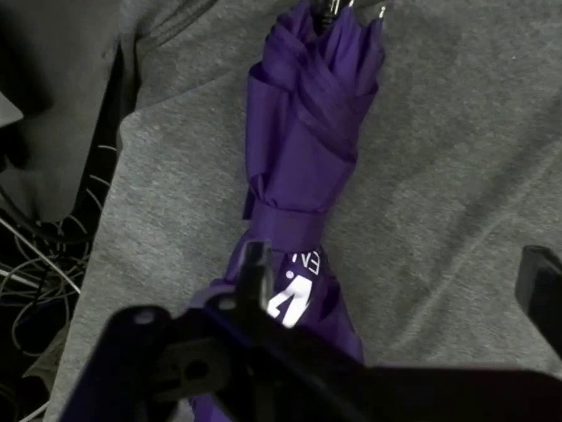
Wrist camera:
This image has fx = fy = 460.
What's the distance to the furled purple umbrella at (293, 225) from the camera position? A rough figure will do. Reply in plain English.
About 10 in.
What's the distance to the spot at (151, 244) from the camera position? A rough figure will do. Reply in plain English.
About 13 in.
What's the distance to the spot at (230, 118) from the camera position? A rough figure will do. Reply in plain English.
About 12 in.
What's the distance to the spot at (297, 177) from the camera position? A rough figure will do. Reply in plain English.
About 9 in.
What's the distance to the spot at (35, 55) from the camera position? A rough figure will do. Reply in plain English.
About 11 in.
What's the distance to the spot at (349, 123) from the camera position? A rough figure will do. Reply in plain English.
About 9 in.
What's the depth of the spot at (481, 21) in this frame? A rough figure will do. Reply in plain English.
It's about 11 in away.
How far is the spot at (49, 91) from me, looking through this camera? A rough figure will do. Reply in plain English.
Looks like 12 in.
